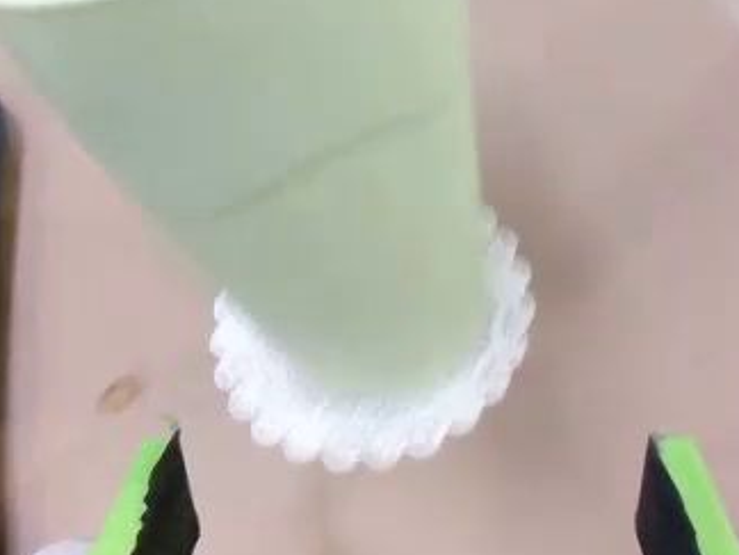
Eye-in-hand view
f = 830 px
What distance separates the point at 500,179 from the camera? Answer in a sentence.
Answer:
It's about 26.4 centimeters away.
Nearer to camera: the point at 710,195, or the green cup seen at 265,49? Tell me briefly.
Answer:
The green cup seen at 265,49, it seems.
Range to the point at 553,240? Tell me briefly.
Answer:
Somewhere near 24.8 centimeters.
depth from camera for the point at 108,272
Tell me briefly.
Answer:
Around 27.8 centimeters.
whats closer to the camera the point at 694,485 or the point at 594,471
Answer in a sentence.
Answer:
The point at 694,485 is closest.
